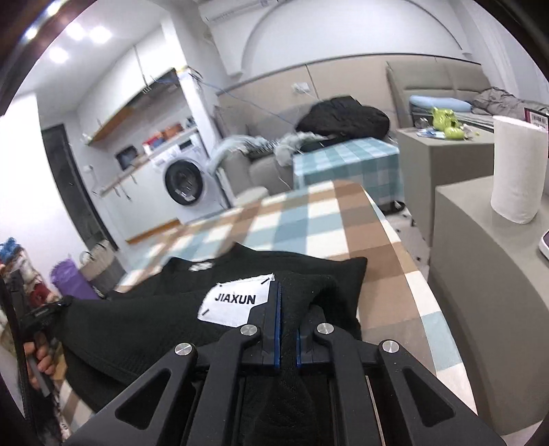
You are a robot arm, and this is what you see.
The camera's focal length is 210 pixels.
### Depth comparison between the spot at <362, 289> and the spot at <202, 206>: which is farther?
The spot at <202, 206>.

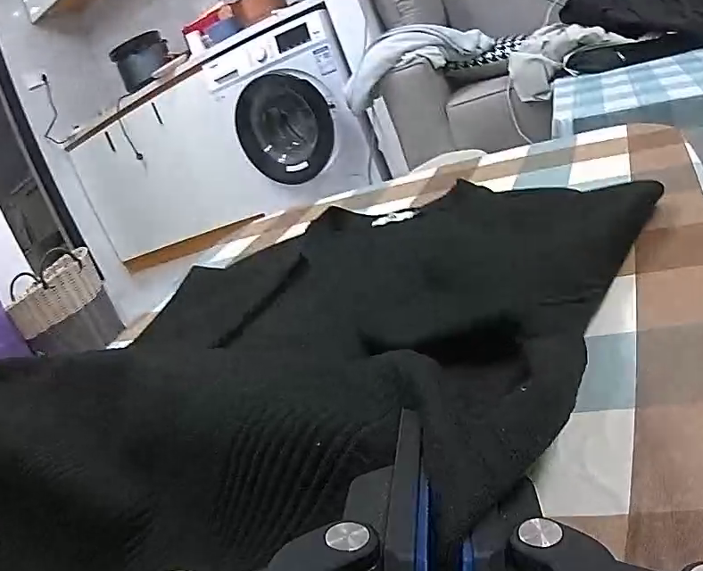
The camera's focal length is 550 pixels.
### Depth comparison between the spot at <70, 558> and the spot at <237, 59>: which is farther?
The spot at <237, 59>.

